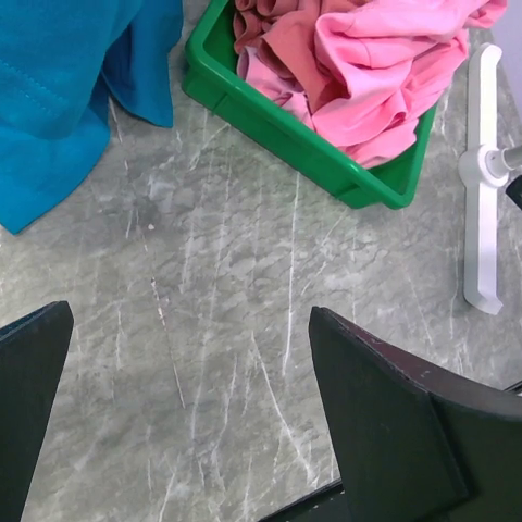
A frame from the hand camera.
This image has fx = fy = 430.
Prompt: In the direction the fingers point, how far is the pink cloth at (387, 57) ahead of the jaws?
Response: Approximately 32.1 centimeters.

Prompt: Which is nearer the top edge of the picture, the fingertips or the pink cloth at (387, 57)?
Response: The pink cloth at (387, 57) is nearer the top of the picture than the fingertips.

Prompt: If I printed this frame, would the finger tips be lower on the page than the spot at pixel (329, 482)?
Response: No.

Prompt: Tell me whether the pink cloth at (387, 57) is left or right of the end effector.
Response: Looks like right.

